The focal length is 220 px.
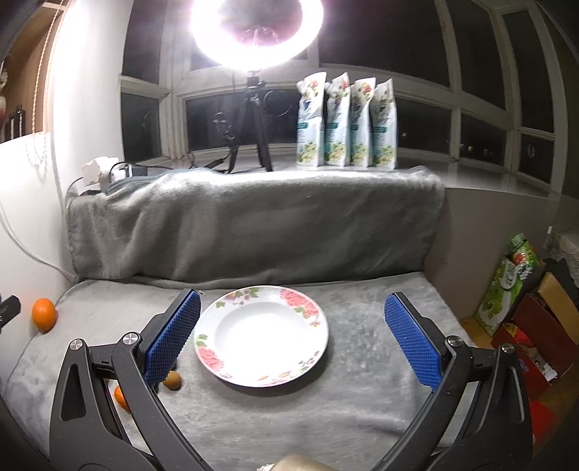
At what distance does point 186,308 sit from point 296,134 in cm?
110.0

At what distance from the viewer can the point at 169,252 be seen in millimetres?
380

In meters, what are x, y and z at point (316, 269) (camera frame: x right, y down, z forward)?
(0.047, 0.074, 0.401)

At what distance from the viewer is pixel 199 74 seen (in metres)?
0.847

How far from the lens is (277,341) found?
0.927ft

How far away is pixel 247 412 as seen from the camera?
182mm

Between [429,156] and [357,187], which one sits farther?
[429,156]

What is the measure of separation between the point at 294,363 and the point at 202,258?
0.241m

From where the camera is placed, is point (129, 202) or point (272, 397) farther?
point (129, 202)

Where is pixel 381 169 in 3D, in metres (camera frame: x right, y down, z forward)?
(0.222, -0.145, 0.498)

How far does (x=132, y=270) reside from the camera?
37.7 cm

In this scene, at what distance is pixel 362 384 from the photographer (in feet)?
0.688

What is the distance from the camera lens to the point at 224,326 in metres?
0.296

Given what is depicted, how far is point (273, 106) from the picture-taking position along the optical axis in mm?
995

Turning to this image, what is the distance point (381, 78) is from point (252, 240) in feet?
3.671

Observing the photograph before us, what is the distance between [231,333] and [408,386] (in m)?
0.255

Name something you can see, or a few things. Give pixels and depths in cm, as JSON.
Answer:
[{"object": "bare plate", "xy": [261, 335], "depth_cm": 29.2}]
